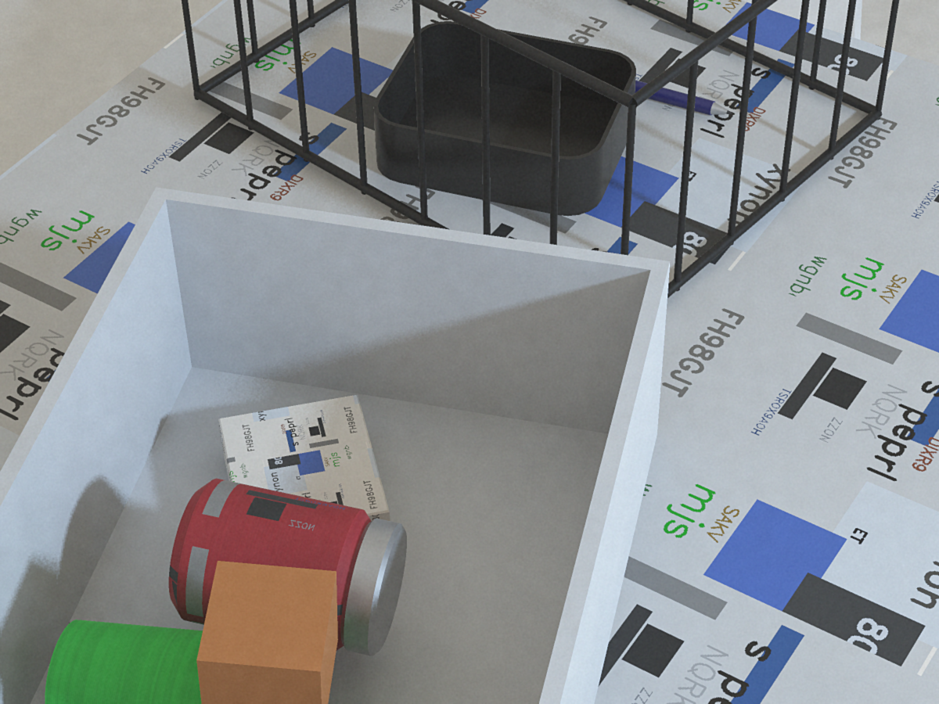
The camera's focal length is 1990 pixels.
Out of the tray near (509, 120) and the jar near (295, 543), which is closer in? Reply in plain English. The jar is the nearer one.
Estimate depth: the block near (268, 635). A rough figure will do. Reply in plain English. Roughly 80 centimetres.
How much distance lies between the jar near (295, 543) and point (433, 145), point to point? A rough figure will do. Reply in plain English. That's roughly 36 centimetres.
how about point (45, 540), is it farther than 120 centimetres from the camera no
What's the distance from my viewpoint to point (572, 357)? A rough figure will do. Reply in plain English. Around 100 centimetres.
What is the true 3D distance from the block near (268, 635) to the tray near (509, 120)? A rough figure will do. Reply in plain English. Best guess: 51 centimetres.
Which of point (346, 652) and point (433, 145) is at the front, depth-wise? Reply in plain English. Should be point (346, 652).
